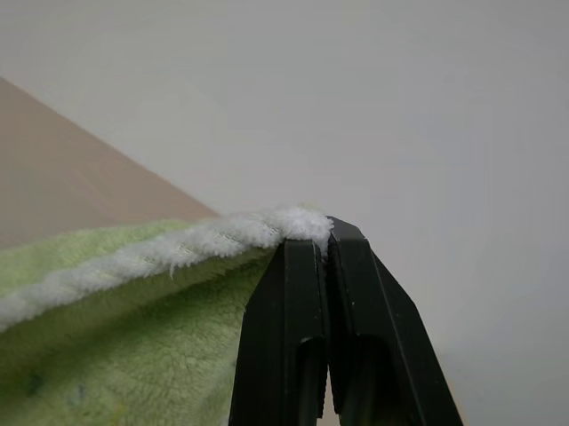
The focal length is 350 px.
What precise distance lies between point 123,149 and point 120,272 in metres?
0.60

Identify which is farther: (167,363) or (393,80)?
(393,80)

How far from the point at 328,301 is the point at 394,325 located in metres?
0.02

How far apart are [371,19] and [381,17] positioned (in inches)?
0.55

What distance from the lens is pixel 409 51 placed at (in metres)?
0.47

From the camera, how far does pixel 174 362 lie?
0.326ft

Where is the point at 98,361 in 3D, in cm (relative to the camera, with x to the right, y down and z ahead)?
(-5.3, 4.3, 10.1)

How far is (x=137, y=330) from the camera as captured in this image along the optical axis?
0.328ft

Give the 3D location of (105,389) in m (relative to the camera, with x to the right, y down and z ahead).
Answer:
(-0.051, 0.051, 0.101)

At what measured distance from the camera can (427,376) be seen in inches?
2.27

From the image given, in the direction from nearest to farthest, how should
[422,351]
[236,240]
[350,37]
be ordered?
[422,351]
[236,240]
[350,37]

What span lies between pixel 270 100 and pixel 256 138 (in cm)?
6.3

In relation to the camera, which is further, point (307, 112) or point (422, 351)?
point (307, 112)

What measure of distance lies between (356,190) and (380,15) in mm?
247

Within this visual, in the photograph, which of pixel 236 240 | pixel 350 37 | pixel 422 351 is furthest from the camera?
pixel 350 37

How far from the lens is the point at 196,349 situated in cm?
9.9

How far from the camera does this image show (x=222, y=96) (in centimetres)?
56.3

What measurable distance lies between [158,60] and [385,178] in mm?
411

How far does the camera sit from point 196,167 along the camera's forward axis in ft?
1.99

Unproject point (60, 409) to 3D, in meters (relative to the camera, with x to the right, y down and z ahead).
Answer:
(-0.065, 0.058, 0.102)

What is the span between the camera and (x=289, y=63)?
0.52m

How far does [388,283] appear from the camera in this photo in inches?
2.78

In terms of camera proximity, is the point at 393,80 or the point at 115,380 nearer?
the point at 115,380
